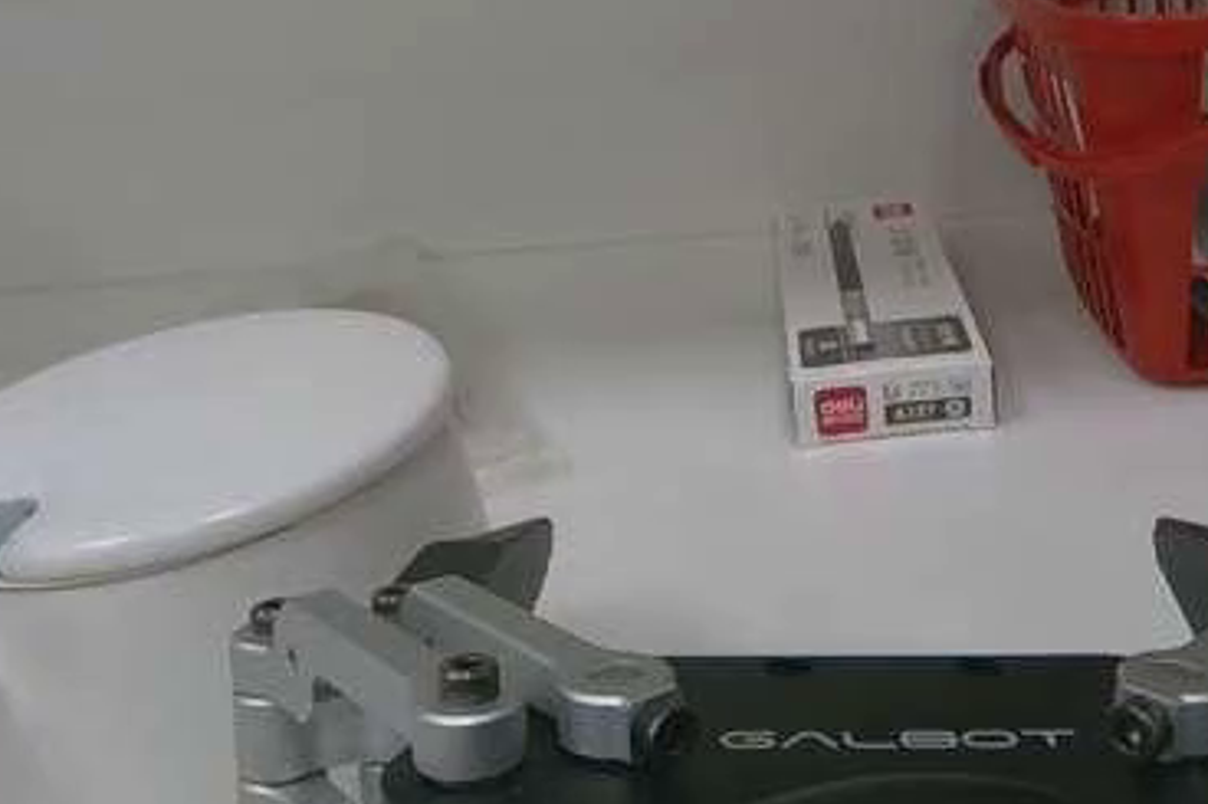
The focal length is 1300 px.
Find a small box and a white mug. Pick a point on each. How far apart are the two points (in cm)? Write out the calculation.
Small box: pixel (884, 336), depth ≈ 38.6 cm
White mug: pixel (80, 687), depth ≈ 18.0 cm
Gap in the image plane ≈ 13.3 cm
Depth gap = 38.6 − 18.0 = 20.6 cm
Total distance = √(gap in the image plane² + depth gap²) = √(13.3² + 20.6²) = 24.5 cm
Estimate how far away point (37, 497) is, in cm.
18.8
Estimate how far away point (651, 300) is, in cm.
48.9
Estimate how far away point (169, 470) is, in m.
0.19
